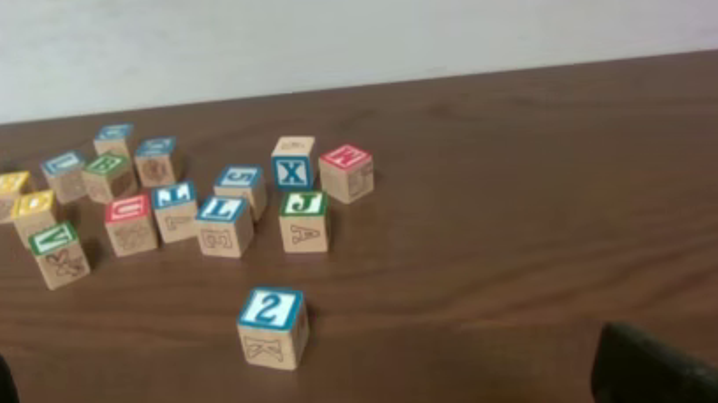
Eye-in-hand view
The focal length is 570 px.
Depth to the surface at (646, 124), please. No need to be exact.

About 501 mm.

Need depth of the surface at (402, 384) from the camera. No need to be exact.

About 296 mm.

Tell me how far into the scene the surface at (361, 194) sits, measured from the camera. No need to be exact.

About 436 mm.

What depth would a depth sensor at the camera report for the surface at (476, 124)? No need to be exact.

About 523 mm.

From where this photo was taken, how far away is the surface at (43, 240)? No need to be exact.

About 364 mm.

